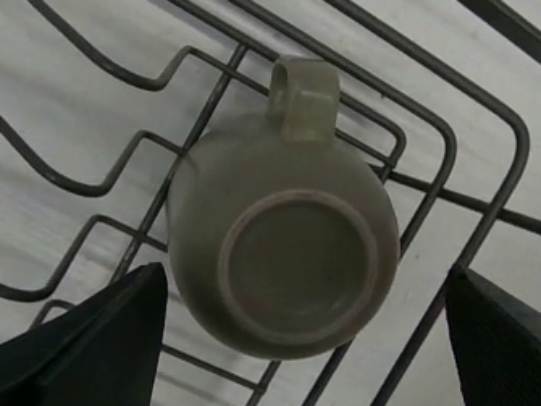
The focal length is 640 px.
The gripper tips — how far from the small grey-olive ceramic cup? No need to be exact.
1 centimetre.
